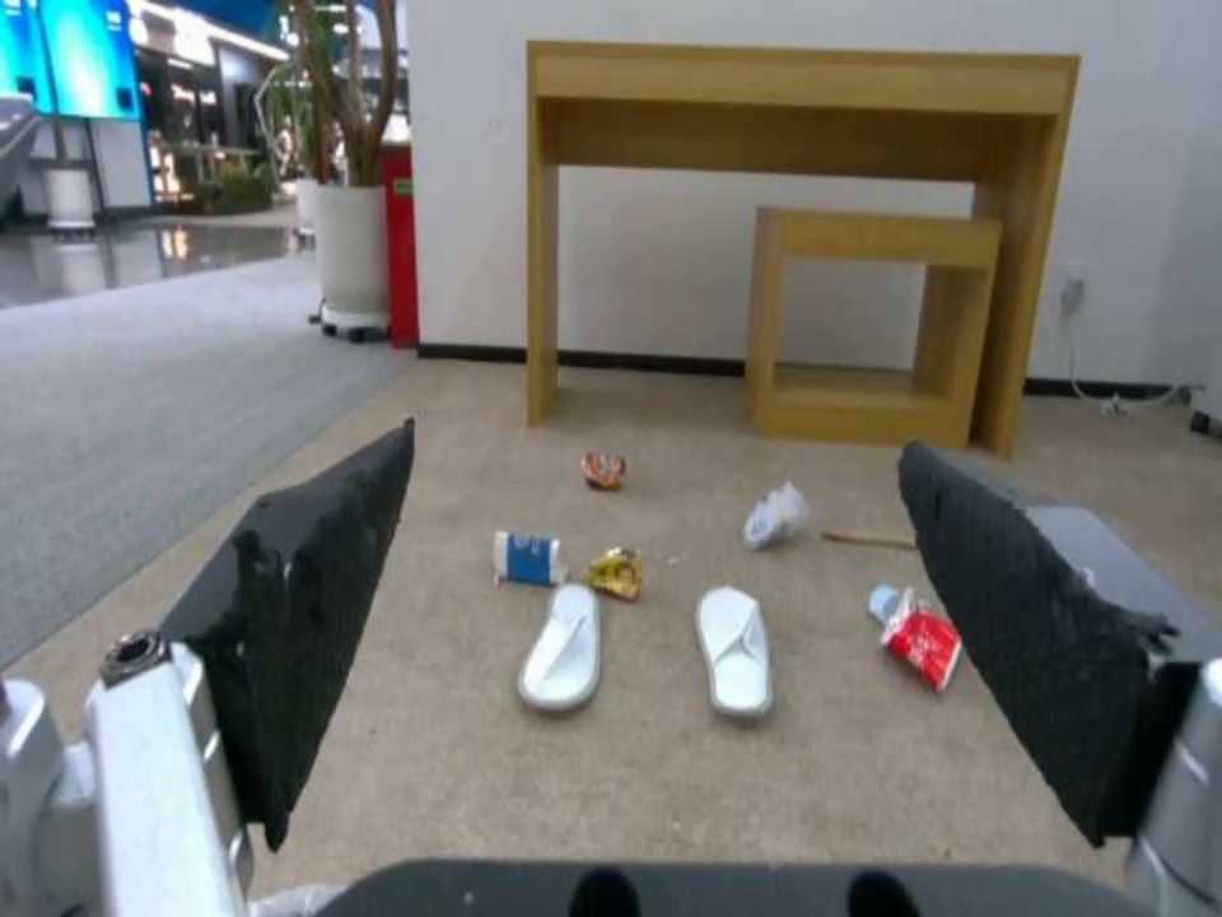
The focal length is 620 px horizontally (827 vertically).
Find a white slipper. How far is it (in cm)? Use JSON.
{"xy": [732, 628], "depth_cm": 89.7}
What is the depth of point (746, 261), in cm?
215.9
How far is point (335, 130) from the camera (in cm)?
246.9
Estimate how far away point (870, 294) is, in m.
2.131
